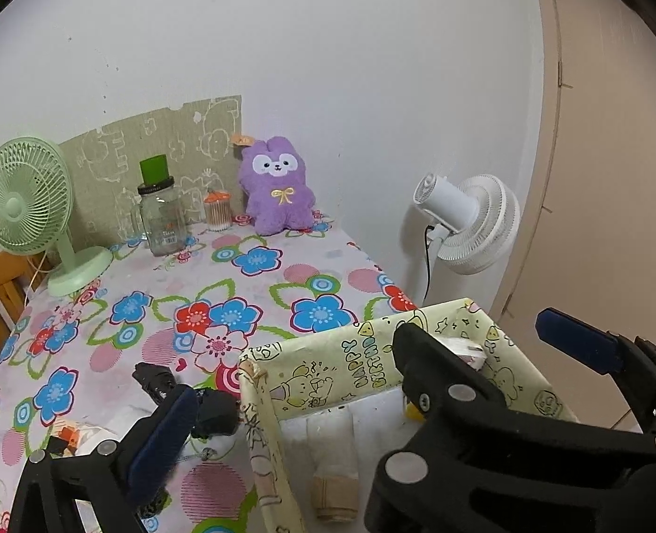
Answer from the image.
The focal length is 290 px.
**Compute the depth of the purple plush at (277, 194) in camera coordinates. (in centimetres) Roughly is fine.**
54 cm

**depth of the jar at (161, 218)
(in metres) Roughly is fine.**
0.45 m

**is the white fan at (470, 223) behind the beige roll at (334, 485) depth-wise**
yes

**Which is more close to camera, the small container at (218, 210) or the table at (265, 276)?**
the table

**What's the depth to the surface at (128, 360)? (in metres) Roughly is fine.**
0.27 m

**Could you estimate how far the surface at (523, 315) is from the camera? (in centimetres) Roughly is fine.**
105 cm

